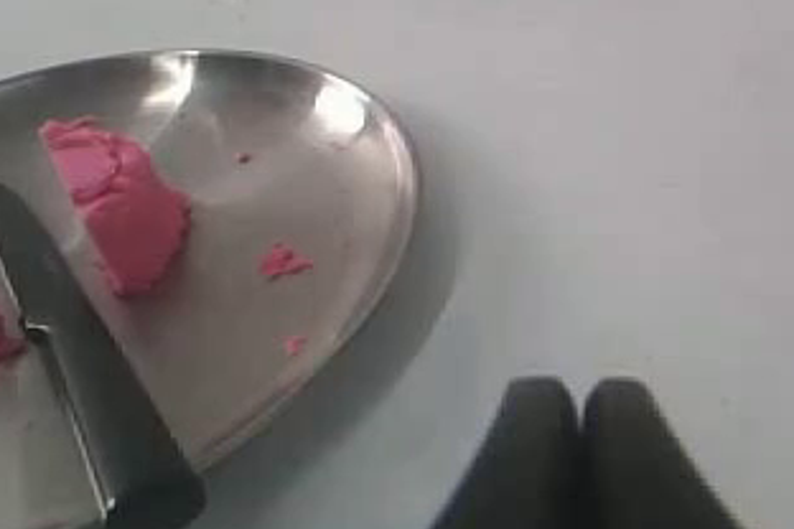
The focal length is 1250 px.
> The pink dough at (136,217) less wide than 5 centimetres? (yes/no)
yes
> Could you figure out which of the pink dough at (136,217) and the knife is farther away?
When the pink dough at (136,217) and the knife are compared by camera distance, the farther is the pink dough.
